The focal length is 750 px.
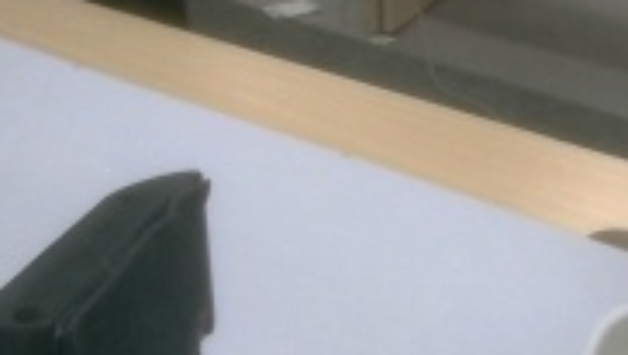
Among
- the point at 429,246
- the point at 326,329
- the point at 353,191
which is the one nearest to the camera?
the point at 326,329

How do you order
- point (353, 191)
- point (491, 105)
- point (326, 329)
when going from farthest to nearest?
1. point (491, 105)
2. point (353, 191)
3. point (326, 329)

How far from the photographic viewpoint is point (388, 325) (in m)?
0.313

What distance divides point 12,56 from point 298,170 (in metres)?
0.226

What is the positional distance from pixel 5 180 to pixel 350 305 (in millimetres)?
200

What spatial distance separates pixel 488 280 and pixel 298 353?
9.0 cm

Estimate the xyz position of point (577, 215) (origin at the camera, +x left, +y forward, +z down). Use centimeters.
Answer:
(-14.0, 38.3, 2.0)

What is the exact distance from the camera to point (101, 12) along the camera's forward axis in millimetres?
602

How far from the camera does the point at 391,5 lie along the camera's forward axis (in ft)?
5.987

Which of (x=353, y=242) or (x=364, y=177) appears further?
(x=364, y=177)

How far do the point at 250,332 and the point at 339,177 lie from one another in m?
0.108

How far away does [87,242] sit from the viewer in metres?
0.081

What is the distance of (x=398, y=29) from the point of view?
189.4 centimetres

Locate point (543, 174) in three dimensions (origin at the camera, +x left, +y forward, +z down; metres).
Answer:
(-0.131, 0.414, -0.002)

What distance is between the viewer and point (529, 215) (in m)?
0.385

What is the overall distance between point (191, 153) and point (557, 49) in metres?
1.556

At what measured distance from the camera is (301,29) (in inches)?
75.34

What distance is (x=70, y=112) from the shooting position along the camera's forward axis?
457mm

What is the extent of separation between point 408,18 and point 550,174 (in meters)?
1.566

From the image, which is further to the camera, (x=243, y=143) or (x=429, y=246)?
(x=243, y=143)

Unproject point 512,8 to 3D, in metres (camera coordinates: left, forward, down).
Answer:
(-0.536, 1.965, -0.457)

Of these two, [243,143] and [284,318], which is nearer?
[284,318]

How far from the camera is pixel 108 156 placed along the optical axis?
0.421 m
